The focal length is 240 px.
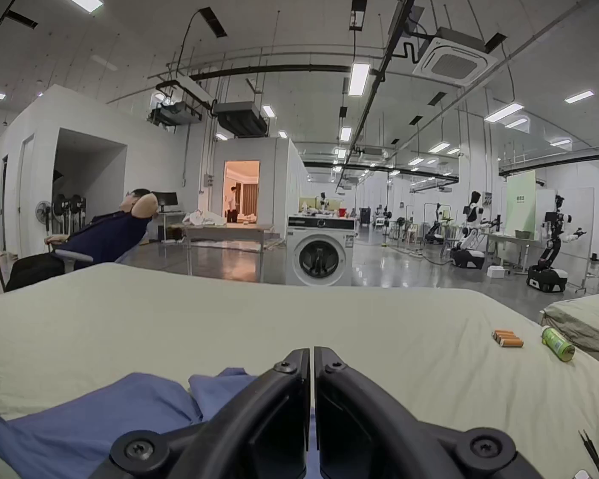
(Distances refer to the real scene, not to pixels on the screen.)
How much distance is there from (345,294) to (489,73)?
5830 mm

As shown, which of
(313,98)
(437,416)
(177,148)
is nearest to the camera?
(437,416)

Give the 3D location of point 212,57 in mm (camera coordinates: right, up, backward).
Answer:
(-2483, 5016, -5232)

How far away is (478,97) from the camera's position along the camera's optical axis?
17.080 feet

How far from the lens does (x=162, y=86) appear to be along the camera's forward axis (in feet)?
13.836

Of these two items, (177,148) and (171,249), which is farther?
(177,148)

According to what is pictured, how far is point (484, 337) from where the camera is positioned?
1.706 ft

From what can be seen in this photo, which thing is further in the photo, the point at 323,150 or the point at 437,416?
the point at 323,150

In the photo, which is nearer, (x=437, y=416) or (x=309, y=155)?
(x=437, y=416)

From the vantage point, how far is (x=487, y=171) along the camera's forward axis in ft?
17.829

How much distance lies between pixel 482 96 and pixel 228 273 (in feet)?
27.564

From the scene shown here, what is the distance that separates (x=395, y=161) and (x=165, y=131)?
24.360 ft

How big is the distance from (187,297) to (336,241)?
1.473 m

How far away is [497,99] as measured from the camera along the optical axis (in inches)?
204.86

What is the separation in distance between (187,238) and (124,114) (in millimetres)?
4575

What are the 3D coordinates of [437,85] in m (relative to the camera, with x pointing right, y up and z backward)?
(4.213, 4.886, -5.772)

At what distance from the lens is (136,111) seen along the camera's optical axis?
5.834m

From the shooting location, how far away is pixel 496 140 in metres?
5.251

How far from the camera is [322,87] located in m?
7.062

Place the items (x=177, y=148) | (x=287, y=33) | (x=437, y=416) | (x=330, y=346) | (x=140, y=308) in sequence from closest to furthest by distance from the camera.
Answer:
(x=437, y=416) < (x=330, y=346) < (x=140, y=308) < (x=287, y=33) < (x=177, y=148)

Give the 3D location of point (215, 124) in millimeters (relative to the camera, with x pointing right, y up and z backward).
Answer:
(-2625, 3557, -6708)

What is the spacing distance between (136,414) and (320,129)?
912.8 cm

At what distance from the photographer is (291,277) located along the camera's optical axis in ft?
7.012
